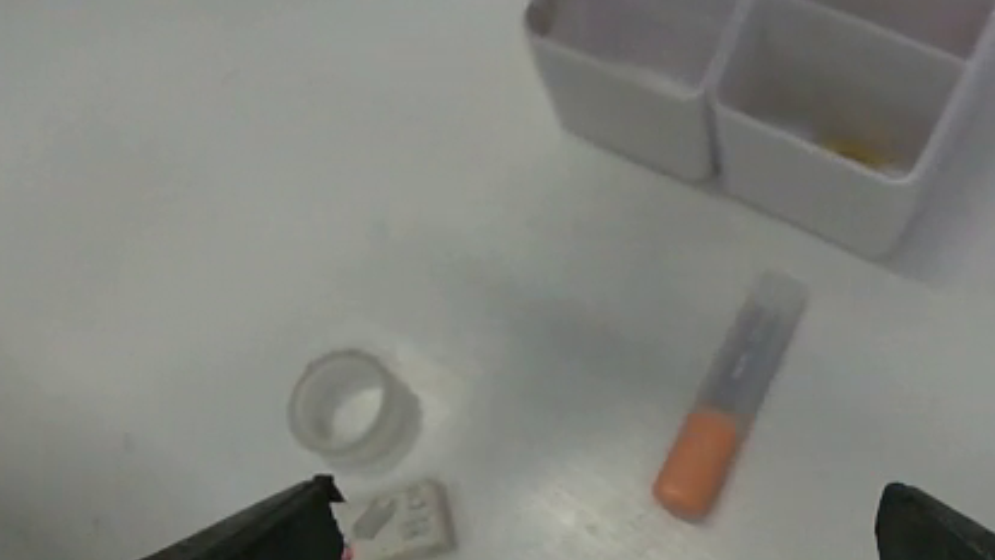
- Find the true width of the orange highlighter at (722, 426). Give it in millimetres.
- 27 millimetres
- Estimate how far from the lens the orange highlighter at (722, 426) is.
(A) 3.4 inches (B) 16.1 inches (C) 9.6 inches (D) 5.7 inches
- (B) 16.1 inches
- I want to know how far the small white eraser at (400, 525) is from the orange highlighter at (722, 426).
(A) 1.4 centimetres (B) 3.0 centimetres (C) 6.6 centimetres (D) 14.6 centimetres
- (D) 14.6 centimetres
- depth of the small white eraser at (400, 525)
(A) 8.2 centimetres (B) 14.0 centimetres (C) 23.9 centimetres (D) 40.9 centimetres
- (D) 40.9 centimetres
